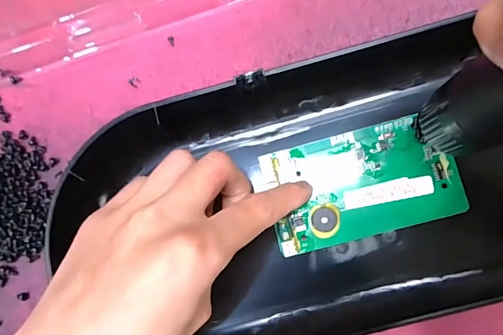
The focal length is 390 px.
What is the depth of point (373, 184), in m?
0.220
